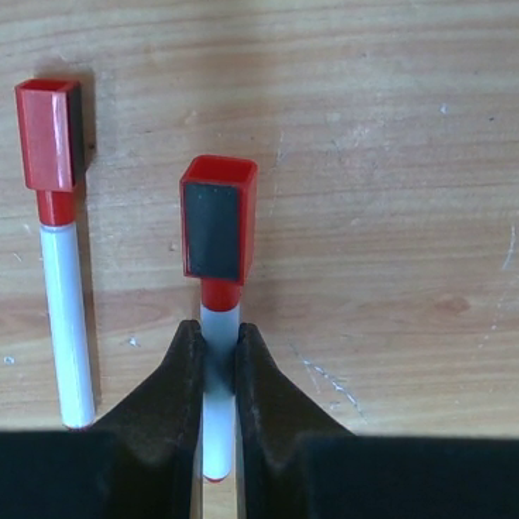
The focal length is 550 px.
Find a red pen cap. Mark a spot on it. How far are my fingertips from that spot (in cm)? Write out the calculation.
Where the fingertips would meet: at (203, 335), depth ≈ 14.9 cm
Red pen cap: at (217, 182), depth ≈ 10.1 cm
Ahead = object depth - fingertip depth = 10.1 - 14.9 = -4.8 cm
Right of the fingertips ≈ 0.5 cm
Down from the fingertips ≈ -3.4 cm
Total distance = √(ahead² + right² + down²) = √((-4.8)² + 0.5² + (-3.4)²) = 5.9 cm
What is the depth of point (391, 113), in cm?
13.1
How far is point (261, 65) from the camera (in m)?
0.13
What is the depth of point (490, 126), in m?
0.13
